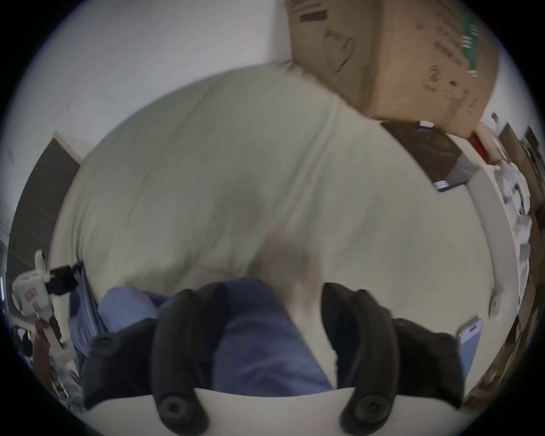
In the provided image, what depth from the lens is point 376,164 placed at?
174 millimetres

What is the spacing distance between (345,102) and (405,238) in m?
0.293

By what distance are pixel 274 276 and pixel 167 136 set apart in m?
0.340

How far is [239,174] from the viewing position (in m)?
0.185

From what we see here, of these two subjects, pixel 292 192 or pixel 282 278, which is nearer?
pixel 282 278

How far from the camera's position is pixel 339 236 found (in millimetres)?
141

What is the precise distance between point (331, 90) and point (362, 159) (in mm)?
251

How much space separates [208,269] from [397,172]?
0.827 ft

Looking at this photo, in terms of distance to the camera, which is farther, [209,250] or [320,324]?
[209,250]

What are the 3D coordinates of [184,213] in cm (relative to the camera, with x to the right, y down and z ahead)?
(-10.3, -0.6, 17.0)

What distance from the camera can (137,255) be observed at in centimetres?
15.3

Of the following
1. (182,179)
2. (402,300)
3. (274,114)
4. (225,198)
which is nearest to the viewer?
(402,300)

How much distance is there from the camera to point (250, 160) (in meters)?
0.194

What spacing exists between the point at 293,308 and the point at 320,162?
0.159 metres

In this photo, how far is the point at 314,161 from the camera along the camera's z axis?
0.183 metres

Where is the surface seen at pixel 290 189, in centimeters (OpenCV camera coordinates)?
(1.9, -3.1, 16.8)

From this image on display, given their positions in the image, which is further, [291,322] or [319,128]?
[319,128]

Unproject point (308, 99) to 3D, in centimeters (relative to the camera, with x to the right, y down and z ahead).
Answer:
(7.2, -24.2, 26.5)

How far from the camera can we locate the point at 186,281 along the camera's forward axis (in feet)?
0.444

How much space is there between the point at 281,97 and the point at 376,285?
1.185 ft

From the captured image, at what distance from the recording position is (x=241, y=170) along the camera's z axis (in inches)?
7.40

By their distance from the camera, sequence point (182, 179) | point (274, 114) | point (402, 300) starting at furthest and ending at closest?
1. point (274, 114)
2. point (182, 179)
3. point (402, 300)

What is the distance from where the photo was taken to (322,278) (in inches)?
4.97
